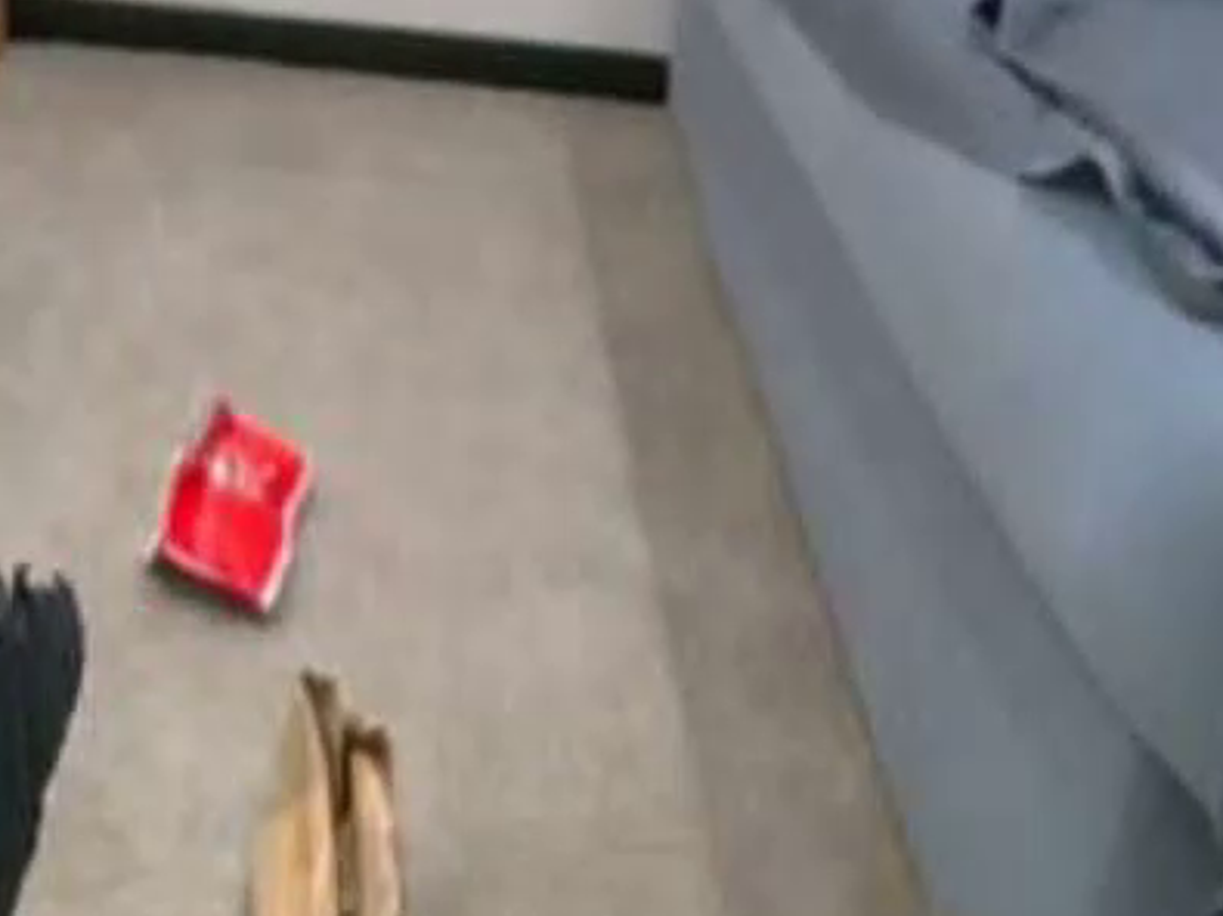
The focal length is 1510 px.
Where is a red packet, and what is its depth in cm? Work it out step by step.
Position in the image: (243, 478)
Endpoints: (169, 473), (296, 531)
Size in pixels = sqrt((296 - 169)**2 + (531 - 473)**2) = 140 px
Actual size ~ 8.6 cm
Depth = focal length * actual size / size in pixels = 1510 * 8.6 / 140 = 92.8 cm
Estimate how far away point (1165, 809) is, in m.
0.556
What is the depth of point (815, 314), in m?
1.037
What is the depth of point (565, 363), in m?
1.269
